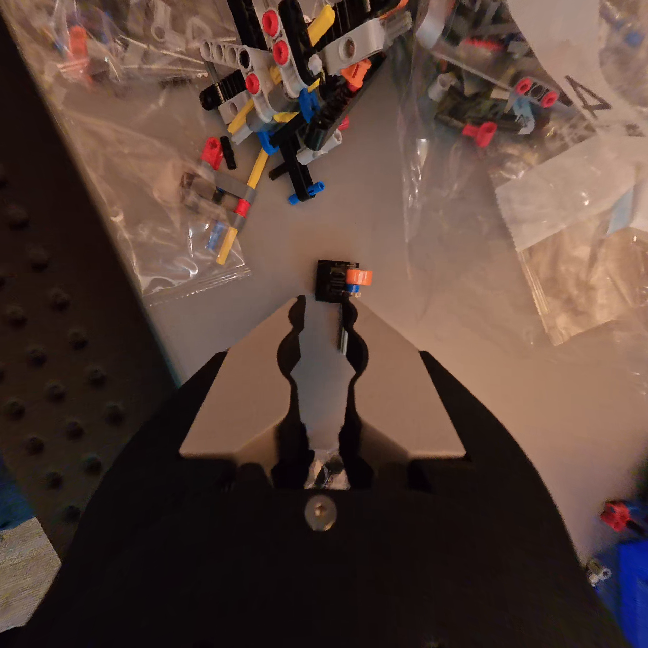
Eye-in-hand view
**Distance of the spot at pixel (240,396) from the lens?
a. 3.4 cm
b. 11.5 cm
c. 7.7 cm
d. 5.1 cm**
c

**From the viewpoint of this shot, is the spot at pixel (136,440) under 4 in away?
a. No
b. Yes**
b

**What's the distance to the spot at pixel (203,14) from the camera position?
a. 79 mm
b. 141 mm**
b

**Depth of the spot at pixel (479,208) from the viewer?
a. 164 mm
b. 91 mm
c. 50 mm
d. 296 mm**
a

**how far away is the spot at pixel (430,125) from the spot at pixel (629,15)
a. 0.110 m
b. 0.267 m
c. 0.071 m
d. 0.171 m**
a

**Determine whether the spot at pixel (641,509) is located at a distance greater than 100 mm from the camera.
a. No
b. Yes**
b

